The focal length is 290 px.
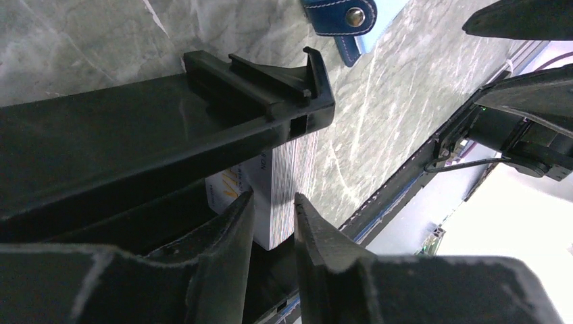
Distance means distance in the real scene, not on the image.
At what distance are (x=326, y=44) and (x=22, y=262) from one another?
191 millimetres

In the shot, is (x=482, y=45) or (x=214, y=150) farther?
(x=482, y=45)

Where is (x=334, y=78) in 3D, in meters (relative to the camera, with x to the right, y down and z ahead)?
(0.036, -0.063, 0.215)

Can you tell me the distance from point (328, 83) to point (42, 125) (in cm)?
9.6

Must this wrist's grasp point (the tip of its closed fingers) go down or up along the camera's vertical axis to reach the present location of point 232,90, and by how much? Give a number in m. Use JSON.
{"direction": "up", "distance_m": 0.045}

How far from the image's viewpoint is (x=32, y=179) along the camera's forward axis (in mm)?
67

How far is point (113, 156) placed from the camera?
7.7cm

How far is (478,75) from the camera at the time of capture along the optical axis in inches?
16.26

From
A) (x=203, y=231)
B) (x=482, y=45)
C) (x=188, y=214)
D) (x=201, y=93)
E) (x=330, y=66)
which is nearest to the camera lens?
(x=203, y=231)

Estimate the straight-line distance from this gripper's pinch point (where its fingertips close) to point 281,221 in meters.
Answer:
0.015

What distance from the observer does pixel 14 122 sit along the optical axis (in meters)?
0.093

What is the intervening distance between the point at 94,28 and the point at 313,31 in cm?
11.7

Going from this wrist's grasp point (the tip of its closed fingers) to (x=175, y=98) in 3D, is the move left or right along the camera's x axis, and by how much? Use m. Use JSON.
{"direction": "left", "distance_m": 0.036}

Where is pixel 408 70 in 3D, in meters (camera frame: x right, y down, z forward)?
(0.118, -0.090, 0.279)

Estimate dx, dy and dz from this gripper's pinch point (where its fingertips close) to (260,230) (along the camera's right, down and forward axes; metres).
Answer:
(-0.008, 0.019, 0.009)

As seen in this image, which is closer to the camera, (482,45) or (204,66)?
(204,66)

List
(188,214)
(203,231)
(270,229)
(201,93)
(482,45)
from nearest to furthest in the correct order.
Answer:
(203,231) < (201,93) < (270,229) < (188,214) < (482,45)

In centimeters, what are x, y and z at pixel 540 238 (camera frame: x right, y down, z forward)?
(76.2, 22.4, 86.3)

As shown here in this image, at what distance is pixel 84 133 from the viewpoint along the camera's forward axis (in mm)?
87

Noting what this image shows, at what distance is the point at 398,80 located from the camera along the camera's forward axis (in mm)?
276

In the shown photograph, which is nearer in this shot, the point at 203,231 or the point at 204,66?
the point at 203,231

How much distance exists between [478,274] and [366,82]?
23.1cm

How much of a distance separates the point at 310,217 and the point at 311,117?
36 mm

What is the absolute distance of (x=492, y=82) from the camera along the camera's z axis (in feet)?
1.549

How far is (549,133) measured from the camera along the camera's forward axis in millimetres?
388

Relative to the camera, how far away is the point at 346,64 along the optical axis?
206 mm

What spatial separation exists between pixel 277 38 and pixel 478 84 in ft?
1.315
